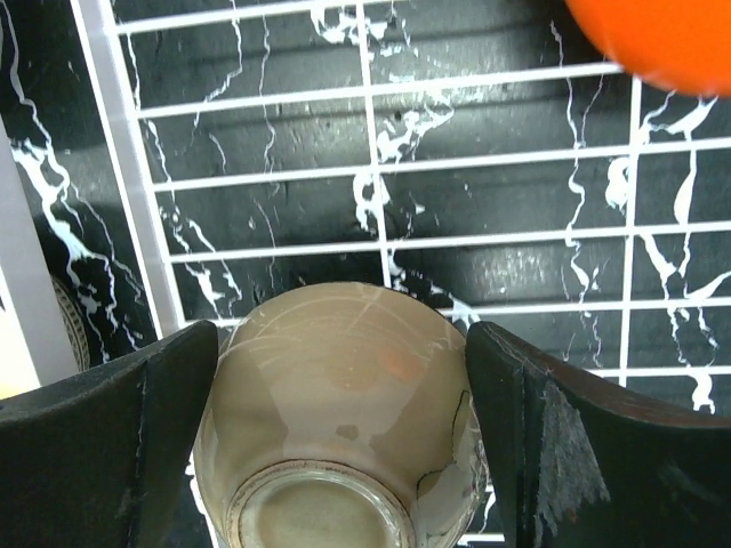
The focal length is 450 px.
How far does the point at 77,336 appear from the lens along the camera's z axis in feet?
0.63

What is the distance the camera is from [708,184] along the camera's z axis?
185mm

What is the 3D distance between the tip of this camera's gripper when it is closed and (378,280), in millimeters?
64

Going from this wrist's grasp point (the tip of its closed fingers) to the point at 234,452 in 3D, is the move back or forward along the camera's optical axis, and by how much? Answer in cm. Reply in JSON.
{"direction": "back", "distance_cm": 2.5}

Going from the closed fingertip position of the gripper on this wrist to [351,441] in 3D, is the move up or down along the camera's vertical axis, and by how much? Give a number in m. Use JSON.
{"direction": "down", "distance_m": 0.026}

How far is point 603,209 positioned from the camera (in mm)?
191

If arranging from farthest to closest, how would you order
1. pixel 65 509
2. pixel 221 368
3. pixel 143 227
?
1. pixel 143 227
2. pixel 221 368
3. pixel 65 509

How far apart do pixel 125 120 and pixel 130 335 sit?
106mm

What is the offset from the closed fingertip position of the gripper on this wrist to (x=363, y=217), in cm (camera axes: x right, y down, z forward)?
(0.7, -4.4, 5.3)

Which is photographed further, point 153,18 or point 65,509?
point 153,18

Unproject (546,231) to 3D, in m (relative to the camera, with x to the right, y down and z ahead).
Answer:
(0.079, -0.021, 0.196)

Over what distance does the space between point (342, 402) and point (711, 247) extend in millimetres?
177

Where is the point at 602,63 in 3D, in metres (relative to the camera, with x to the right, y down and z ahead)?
(0.093, -0.085, 0.176)

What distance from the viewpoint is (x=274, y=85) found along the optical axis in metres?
0.19

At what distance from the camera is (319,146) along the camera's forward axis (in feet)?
0.64

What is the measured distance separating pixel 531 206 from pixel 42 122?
8.80 inches

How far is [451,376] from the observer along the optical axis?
13.6cm

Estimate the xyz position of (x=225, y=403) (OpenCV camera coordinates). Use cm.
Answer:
(-4.1, 3.6, 12.9)

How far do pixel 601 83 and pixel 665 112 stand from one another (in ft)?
0.09

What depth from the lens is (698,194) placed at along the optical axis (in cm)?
18.6

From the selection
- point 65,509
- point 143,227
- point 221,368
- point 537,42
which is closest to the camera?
point 65,509

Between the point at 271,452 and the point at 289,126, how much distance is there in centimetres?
13.5

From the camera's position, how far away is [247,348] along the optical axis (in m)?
0.14

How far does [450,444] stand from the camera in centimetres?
12.7

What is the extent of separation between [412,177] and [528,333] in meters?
0.09

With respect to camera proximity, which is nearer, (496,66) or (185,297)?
(496,66)

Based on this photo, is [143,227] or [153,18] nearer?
[153,18]
